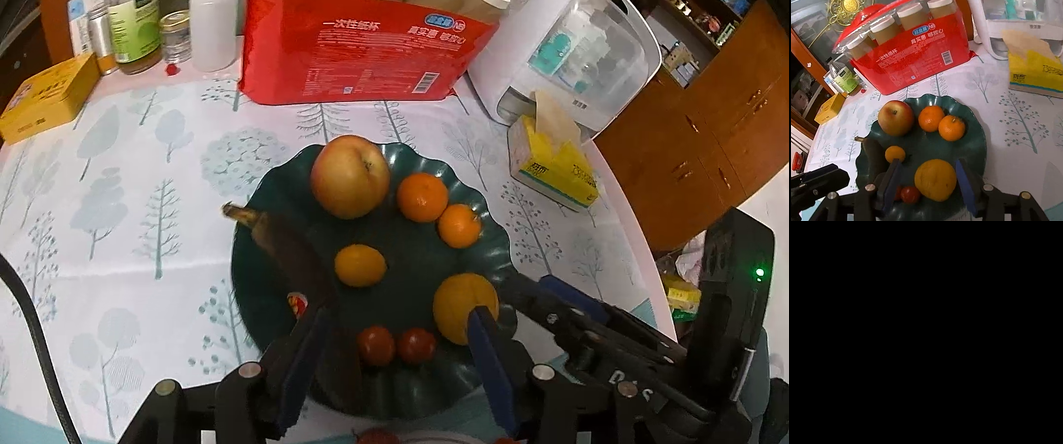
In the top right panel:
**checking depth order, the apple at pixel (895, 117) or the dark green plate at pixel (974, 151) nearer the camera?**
The dark green plate

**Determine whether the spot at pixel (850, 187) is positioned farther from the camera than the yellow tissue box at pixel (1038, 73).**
Yes

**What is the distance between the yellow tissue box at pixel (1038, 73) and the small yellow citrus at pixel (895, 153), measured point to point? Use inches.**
11.4 inches

